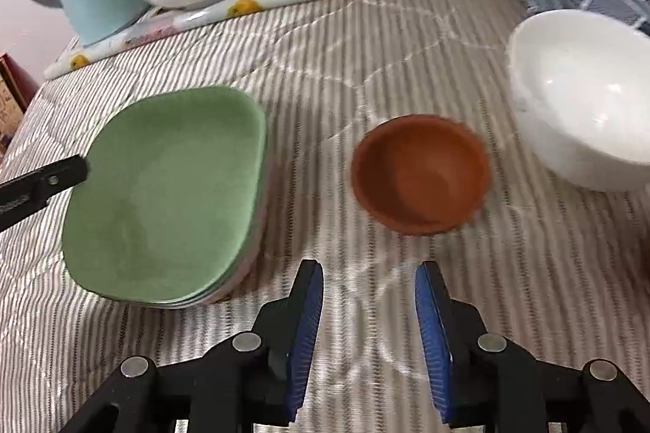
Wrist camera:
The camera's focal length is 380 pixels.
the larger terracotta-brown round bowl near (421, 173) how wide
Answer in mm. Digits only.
72
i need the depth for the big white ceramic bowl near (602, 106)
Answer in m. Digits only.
0.209
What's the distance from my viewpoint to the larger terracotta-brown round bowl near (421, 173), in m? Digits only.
0.212
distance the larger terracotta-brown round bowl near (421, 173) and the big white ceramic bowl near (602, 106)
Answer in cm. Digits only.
13.1
